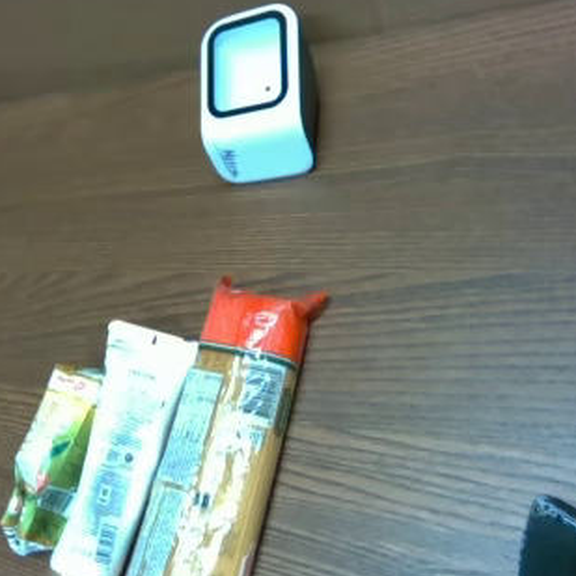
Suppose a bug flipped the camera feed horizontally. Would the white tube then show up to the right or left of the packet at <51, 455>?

left

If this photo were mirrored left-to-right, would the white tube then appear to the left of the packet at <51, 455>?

yes

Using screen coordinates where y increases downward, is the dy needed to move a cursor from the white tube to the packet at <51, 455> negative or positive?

positive

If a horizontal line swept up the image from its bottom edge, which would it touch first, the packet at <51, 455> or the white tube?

the packet

